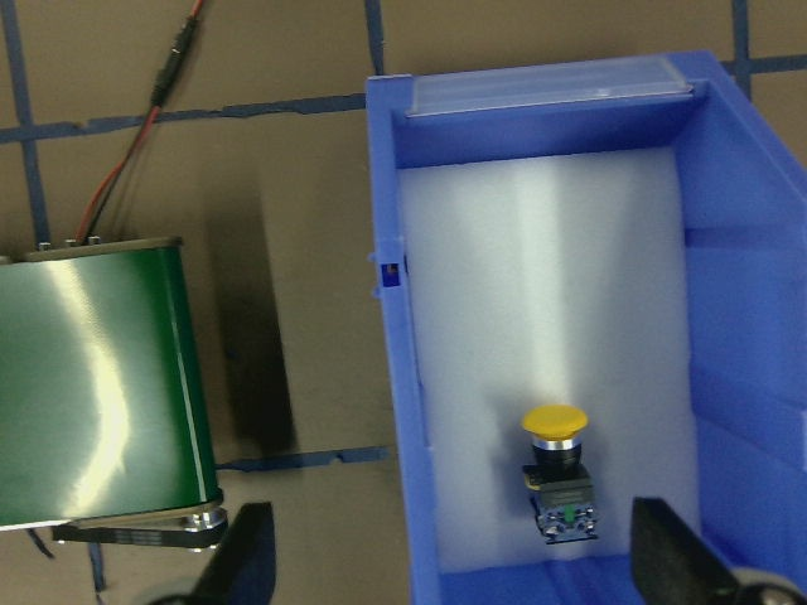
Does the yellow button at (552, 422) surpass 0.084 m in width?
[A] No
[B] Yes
A
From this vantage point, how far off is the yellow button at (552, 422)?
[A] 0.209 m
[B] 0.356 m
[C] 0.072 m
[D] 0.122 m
B
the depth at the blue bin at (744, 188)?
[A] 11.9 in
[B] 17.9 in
A
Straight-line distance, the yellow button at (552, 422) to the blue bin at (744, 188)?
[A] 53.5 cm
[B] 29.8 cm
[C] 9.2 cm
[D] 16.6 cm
D
